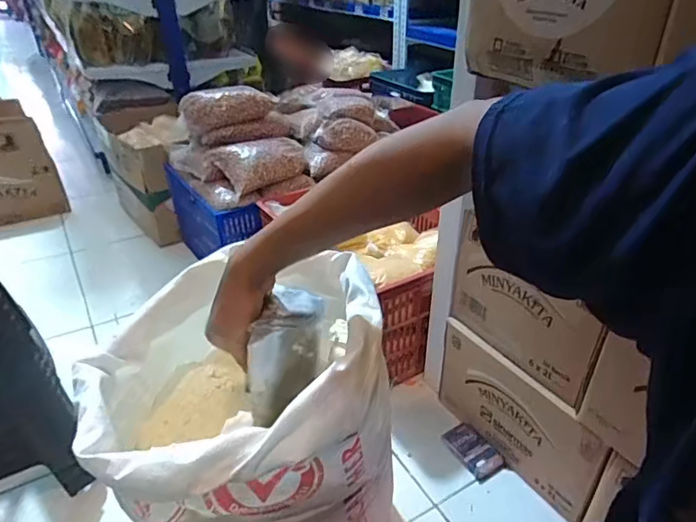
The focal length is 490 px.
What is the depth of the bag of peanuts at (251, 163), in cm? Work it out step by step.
Opposite edges: (221, 175), (303, 148)
True size ≈ 20.8 cm
Apparent size = √((303 - 221)² + (175 - 148)²) = 86 px
Distance = focal length × true size / apparent size = 490 × 20.8 / 86 = 118.5 cm
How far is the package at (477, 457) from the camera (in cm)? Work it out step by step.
Opposite edges: (453, 427), (495, 475)
True size ≈ 11.5 cm
Apparent size = √((495 - 453)² + (475 - 427)²) = 64 px
Distance = focal length × true size / apparent size = 490 × 11.5 / 64 = 88.0 cm
